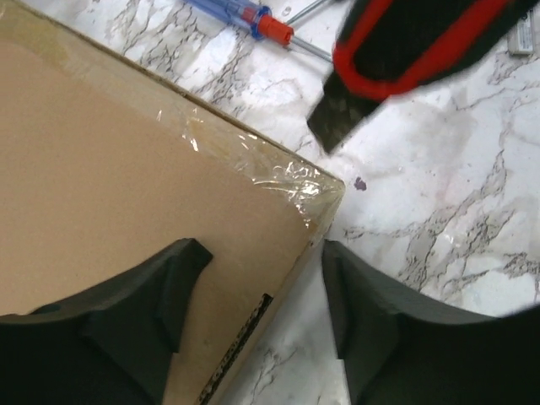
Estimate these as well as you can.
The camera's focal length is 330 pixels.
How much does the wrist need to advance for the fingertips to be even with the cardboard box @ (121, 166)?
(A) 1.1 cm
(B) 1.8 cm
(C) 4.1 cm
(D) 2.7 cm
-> C
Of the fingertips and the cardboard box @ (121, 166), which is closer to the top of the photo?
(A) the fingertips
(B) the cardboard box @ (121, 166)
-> B
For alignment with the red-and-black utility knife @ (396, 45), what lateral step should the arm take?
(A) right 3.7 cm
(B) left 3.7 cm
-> A
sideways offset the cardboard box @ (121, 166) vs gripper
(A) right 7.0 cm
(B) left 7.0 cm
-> B
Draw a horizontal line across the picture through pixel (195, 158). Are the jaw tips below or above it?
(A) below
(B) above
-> A
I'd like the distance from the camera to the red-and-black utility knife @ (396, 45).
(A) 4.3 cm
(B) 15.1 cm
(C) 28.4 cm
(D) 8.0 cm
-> D
